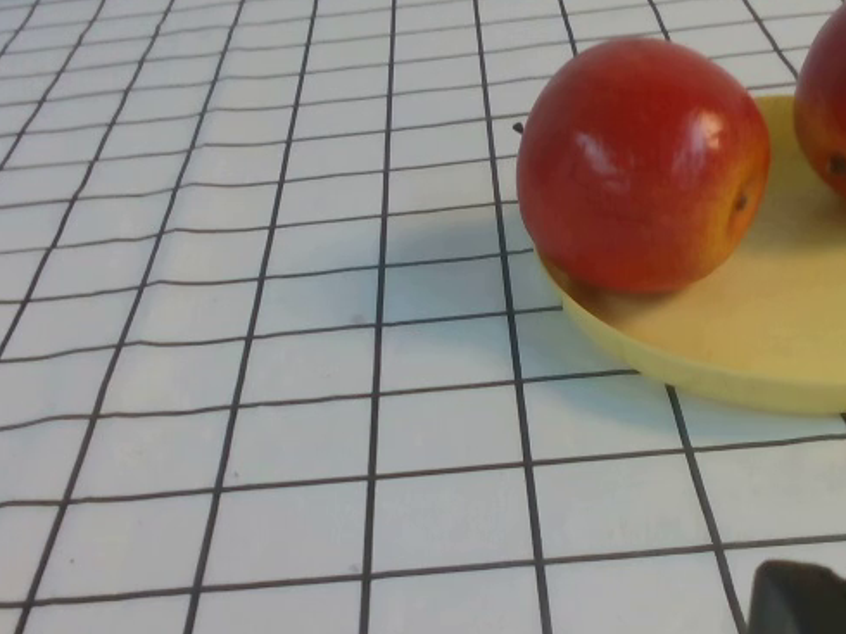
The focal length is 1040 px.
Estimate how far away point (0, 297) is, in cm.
43.0
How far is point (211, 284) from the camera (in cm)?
41.7
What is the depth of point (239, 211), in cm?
45.8
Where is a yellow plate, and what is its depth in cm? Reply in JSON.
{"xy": [841, 310], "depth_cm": 35.1}
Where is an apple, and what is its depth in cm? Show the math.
Pixel: (646, 145)
Endpoints: (530, 113), (750, 223)
Span in pixels = sqrt((750 - 530)^2 + (223 - 113)^2) = 246 px
Physical span: about 8.1 cm
Distance from the camera = focal length * physical span / span in pixels = 1040 * 8.1 / 246 = 34.2 cm
